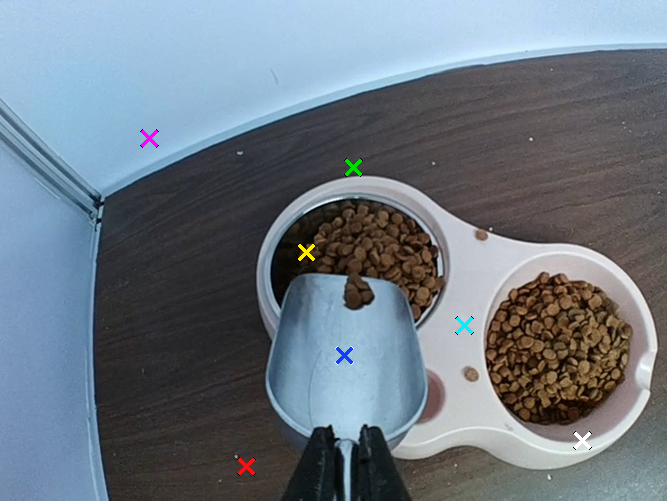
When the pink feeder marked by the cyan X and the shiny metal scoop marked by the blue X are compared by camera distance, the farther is the pink feeder.
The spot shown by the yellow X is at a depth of 245 millimeters.
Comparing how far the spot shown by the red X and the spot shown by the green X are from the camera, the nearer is the spot shown by the red X.
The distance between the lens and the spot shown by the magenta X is 374 millimeters.
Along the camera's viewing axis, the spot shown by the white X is 155 millimeters out.
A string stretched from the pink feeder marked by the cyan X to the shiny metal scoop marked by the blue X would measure 104 millimeters.
